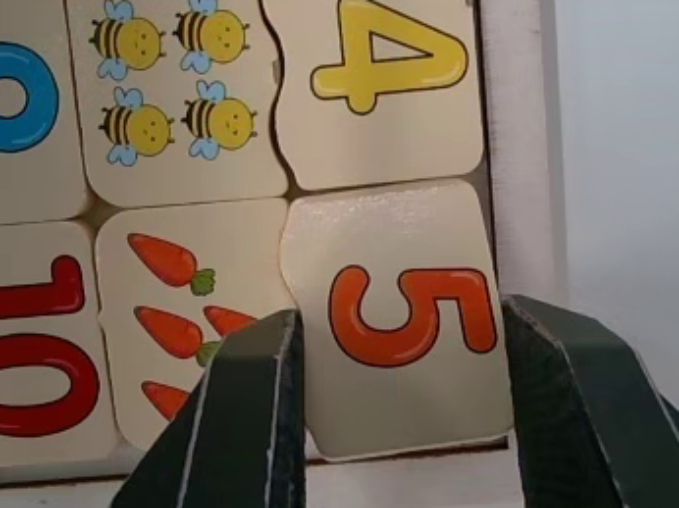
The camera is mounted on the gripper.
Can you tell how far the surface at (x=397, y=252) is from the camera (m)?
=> About 0.106 meters.
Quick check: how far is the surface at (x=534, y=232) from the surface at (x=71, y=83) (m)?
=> About 0.068 meters.
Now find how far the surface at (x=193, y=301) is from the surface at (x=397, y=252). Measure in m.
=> About 0.030 meters.
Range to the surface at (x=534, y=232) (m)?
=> About 0.108 meters.
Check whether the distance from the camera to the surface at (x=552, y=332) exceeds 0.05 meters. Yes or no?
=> Yes.
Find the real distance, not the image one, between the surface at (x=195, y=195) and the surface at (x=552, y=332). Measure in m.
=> About 0.051 meters.
